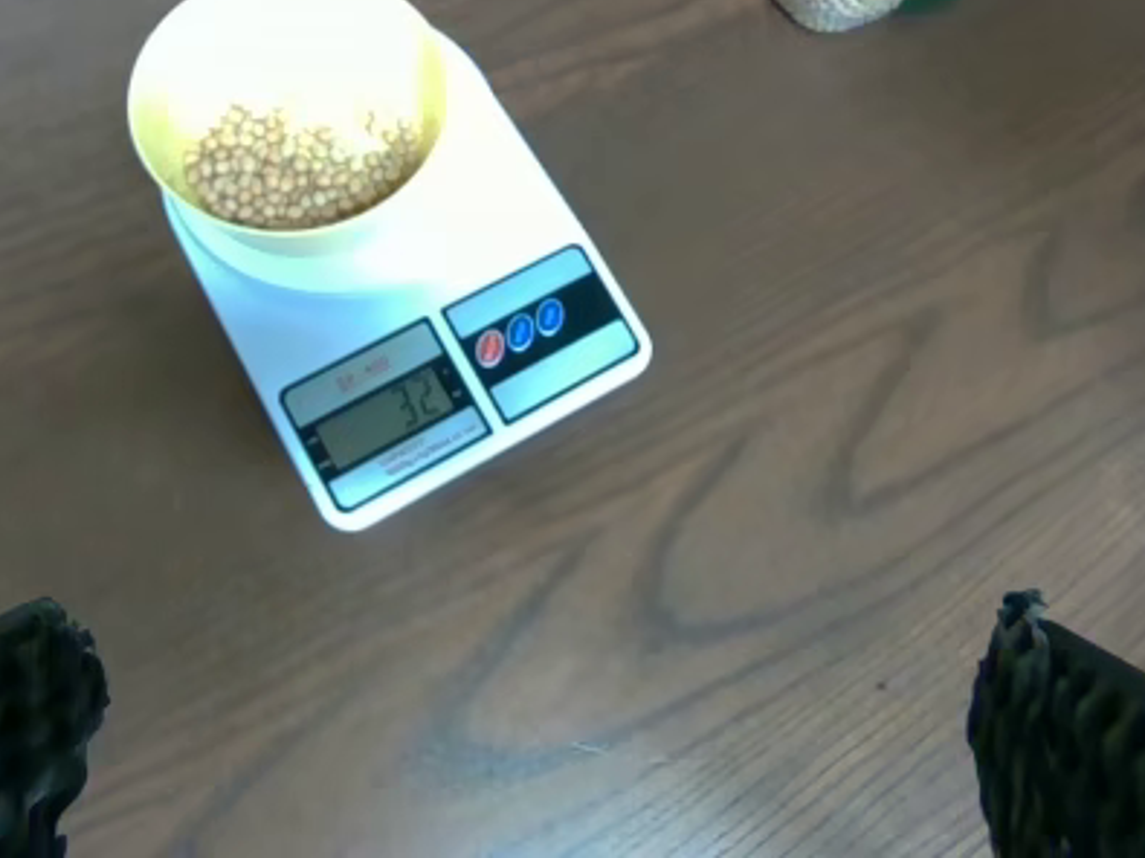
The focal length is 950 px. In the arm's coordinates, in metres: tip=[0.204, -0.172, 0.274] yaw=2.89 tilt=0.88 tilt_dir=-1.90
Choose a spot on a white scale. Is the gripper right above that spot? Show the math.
White scale: pixel (427, 349)
Going straight down, the gripper lands at: (469, 729)
Gap right in the image ≈ -0.023 m
Gap up in the image ≈ 0.143 m
Image right, in the arm's axes = (cos(yaw), sin(yaw)) = (cos(2.89), sin(2.89)) = (-0.969, 0.249)
Image up, in the arm's axes = (-sin(yaw), cos(yaw)) = (-0.249, -0.969)
Move = gap right × image right + gap up × image up = -0.023 × (-0.969, 0.249) + 0.143 × (-0.249, -0.969) = (-0.013, -0.144) m
Target = tip + move = (0.204, -0.172) + (-0.013, -0.144) = (0.191, -0.316) m
Length of the move = √((-0.013)² + (-0.144)²) = 0.145 m
Lined up (within 0.02 m)? 0.145 ≥ 0.02, so no
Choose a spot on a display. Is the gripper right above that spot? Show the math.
Display: pixel (407, 407)
Going straight down, the gripper lands at: (469, 729)
Gap right in the image ≈ -0.029 m
Gap up in the image ≈ 0.118 m
Image right, in the arm's axes = (cos(yaw), sin(yaw)) = (cos(2.89), sin(2.89)) = (-0.969, 0.249)
Image up, in the arm's axes = (-sin(yaw), cos(yaw)) = (-0.249, -0.969)
Move = gap right × image right + gap up × image up = -0.029 × (-0.969, 0.249) + 0.118 × (-0.249, -0.969) = (-0.001, -0.122) m
Target = tip + move = (0.204, -0.172) + (-0.001, -0.122) = (0.203, -0.294) m
Length of the move = √((-0.001)² + (-0.122)²) = 0.122 m
Lined up (within 0.02 m)? 0.122 ≥ 0.02, so no
